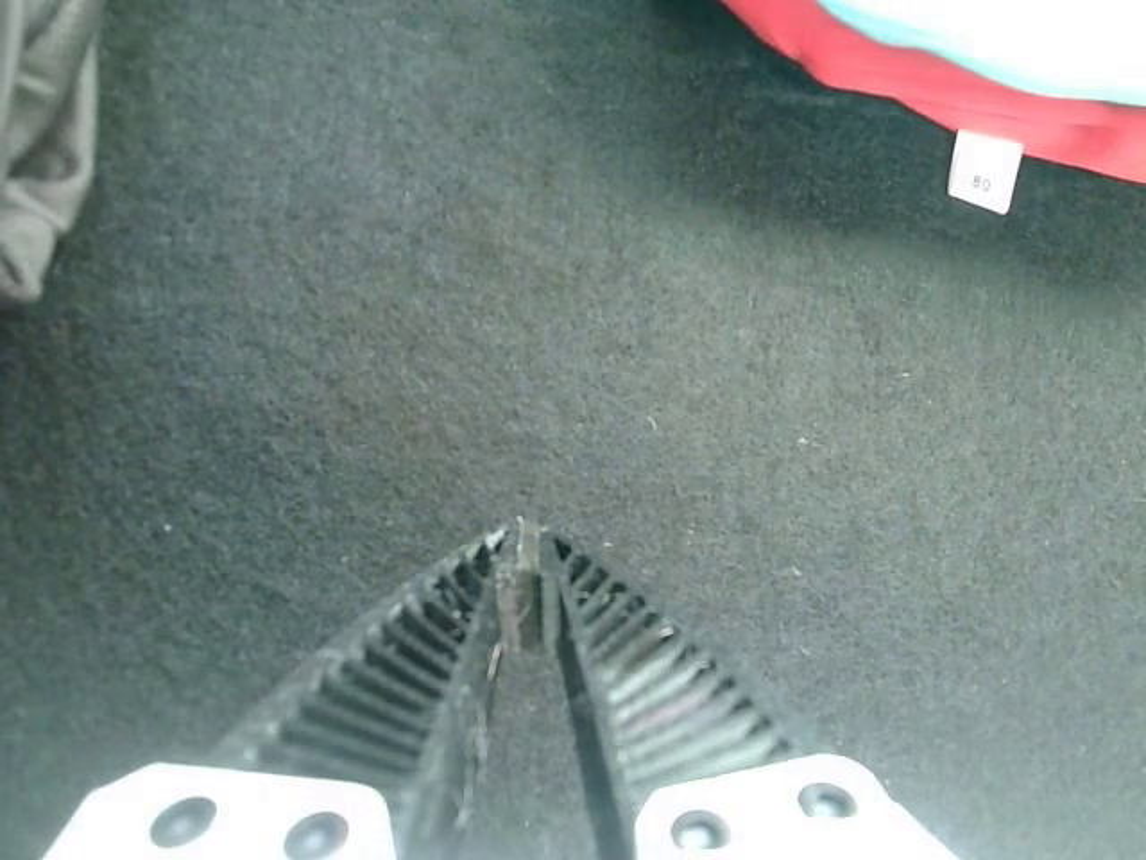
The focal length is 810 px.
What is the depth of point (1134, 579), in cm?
17.2
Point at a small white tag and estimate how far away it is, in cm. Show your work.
Position in the image: (983, 174)
Opposite edges: (975, 205), (991, 137)
Size in the image = √((991 − 975)² + (205 − 137)²) = 70 px
Physical size ≈ 1.5 cm
Distance from the camera = focal length × physical size ÷ size in the image = 810 × 1.5 ÷ 70 = 17.4 cm
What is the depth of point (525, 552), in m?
0.122
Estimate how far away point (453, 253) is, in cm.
15.3
